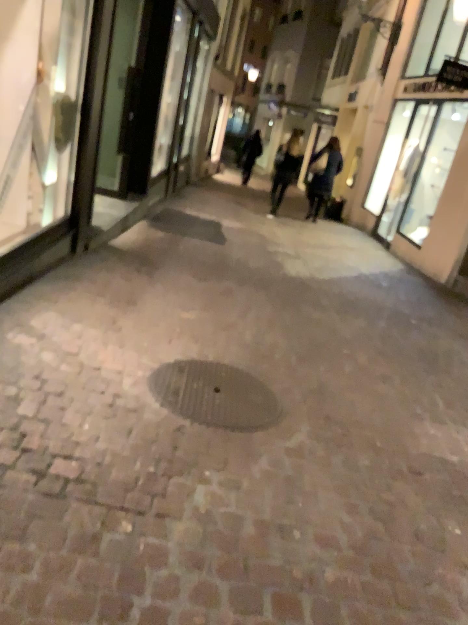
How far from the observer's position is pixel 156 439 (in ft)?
7.07

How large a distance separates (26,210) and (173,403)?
105 inches

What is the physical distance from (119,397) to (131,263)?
2377mm

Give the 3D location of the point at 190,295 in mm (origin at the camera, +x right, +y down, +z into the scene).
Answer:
(-343, -82, 4191)

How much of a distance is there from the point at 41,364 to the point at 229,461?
105 centimetres

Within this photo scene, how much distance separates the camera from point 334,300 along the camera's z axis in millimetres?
4977

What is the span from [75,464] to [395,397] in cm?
200

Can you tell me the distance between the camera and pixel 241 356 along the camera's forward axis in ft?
10.7

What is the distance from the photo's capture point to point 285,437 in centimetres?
242

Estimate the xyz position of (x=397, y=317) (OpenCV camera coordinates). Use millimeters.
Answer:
(1523, 108, 4879)

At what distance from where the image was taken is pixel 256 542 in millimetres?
1713

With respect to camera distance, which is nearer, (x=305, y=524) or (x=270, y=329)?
(x=305, y=524)

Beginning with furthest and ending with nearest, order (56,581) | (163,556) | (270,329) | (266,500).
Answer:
1. (270,329)
2. (266,500)
3. (163,556)
4. (56,581)

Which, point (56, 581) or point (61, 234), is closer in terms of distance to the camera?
point (56, 581)

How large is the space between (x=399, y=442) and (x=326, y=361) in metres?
0.94

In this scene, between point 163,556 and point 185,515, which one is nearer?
point 163,556

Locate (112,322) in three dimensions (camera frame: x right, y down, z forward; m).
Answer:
(-0.75, 0.10, 3.26)

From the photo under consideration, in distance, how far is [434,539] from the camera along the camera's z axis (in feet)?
6.40

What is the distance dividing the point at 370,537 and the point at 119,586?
0.91 metres

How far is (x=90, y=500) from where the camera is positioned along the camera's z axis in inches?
67.8

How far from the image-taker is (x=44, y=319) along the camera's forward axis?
3.03 m

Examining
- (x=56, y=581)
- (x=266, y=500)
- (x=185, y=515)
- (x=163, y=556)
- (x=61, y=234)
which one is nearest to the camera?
(x=56, y=581)

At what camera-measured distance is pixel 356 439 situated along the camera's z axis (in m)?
2.55
